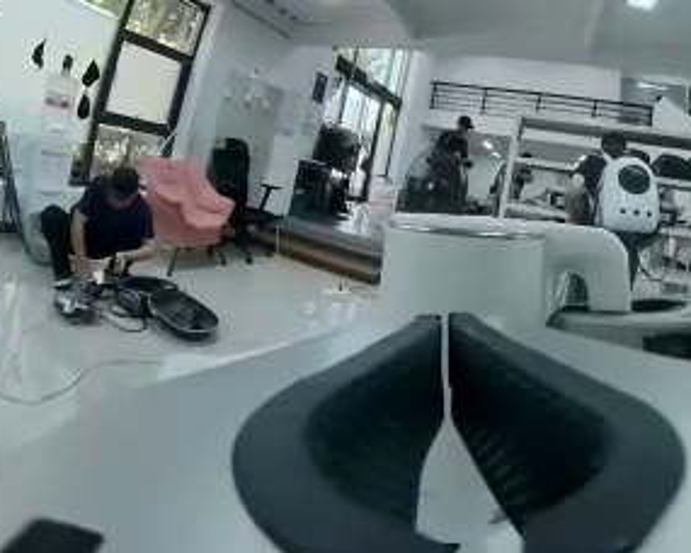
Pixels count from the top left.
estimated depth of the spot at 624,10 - 188.0 centimetres
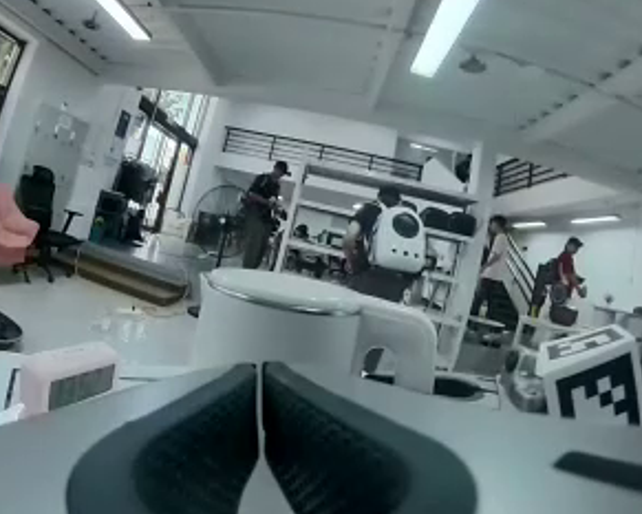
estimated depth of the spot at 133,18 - 197.9 centimetres
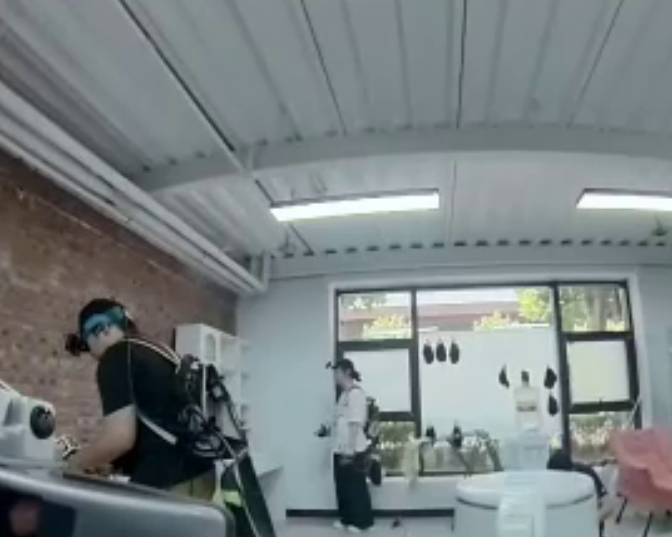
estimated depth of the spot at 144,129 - 250.0 centimetres
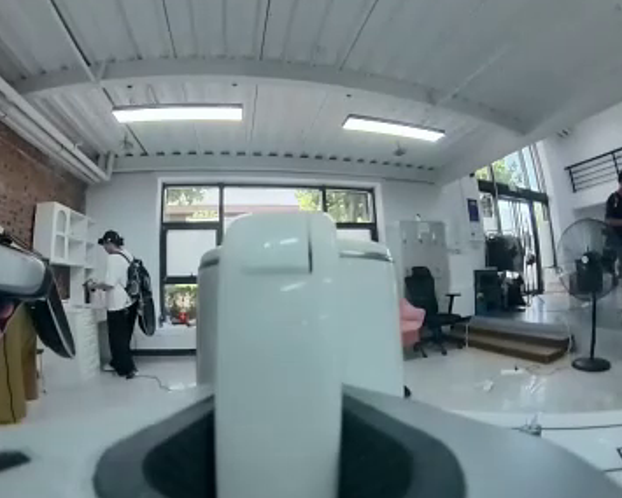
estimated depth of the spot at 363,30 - 171.8 centimetres
